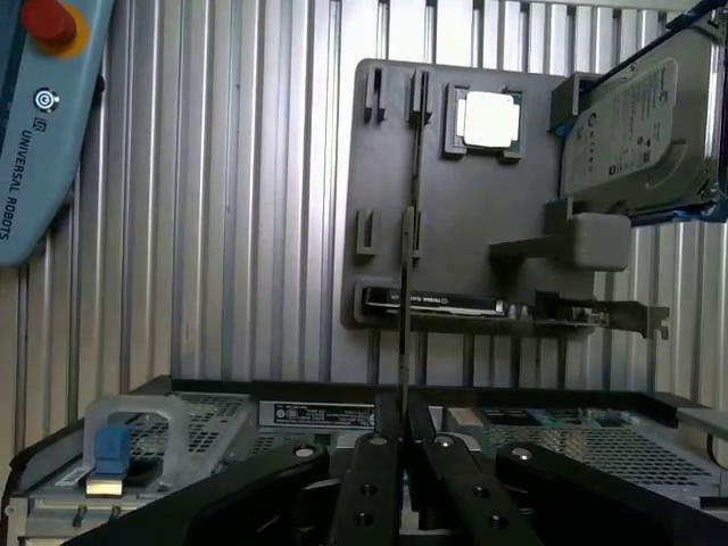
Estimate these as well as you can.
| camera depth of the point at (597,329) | 378 millimetres |
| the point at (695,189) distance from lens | 228 millimetres |
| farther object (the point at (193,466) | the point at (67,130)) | the point at (67,130) |
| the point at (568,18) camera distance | 376 millimetres |
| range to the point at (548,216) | 356 millimetres |
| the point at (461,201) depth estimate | 360 millimetres |
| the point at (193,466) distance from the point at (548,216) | 305 millimetres |
